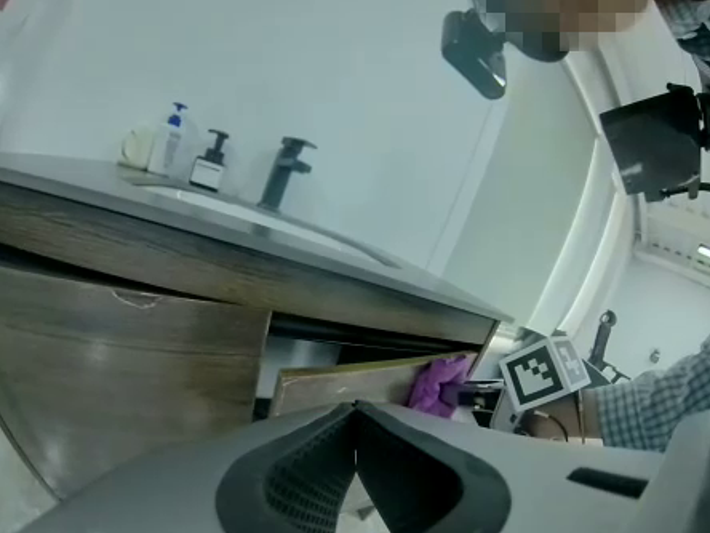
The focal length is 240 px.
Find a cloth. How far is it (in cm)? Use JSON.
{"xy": [435, 384], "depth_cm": 32.8}
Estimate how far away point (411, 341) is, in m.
0.333
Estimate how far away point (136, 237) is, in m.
0.156
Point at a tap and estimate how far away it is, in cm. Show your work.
Location: (285, 173)
Edge pixels: (275, 210), (302, 139)
Apparent span = √((302 - 275)² + (210 - 139)²) = 76 px
Physical span ≈ 18.2 cm
Depth = focal length · physical span / apparent span = 240 · 18.2 / 76 = 57.5 cm
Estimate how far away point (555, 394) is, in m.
0.191
